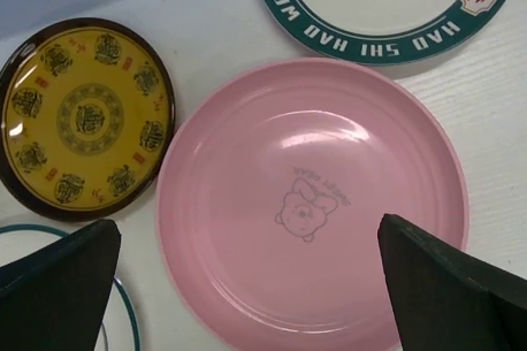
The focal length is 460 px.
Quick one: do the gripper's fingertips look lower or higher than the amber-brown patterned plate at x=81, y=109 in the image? Lower.
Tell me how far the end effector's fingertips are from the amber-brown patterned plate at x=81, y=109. 25.1 cm.
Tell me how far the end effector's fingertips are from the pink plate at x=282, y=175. 17.6 cm.
